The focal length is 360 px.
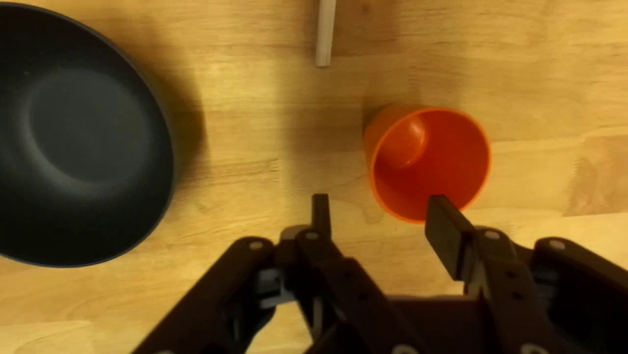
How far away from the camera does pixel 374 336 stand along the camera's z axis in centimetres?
7.2

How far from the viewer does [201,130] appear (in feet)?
0.960

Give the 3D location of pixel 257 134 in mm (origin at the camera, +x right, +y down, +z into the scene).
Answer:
(-48, -36, 297)

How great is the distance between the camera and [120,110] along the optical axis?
0.927ft

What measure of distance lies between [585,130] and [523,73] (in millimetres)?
80

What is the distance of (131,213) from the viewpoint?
287mm

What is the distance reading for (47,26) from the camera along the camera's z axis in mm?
221

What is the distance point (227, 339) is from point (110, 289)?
0.320m

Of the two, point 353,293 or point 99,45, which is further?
point 99,45

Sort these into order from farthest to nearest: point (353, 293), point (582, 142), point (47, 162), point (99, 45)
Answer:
point (582, 142), point (47, 162), point (99, 45), point (353, 293)

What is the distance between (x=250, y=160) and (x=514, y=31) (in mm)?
232

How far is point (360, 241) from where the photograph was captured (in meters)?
0.337

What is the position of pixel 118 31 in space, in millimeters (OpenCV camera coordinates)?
(-144, -108, 265)

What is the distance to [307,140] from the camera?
301 millimetres

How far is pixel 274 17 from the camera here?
26.7cm

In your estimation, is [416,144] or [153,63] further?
[416,144]

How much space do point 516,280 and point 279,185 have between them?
23.6cm

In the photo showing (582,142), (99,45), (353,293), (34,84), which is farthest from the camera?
(582,142)

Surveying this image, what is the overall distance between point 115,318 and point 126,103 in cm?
21.4

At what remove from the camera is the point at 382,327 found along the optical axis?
0.075 metres

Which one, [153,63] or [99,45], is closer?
[99,45]

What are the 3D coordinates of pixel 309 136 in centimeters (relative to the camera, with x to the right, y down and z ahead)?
(-0.5, -3.5, 29.9)

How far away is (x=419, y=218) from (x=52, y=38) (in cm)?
27.2
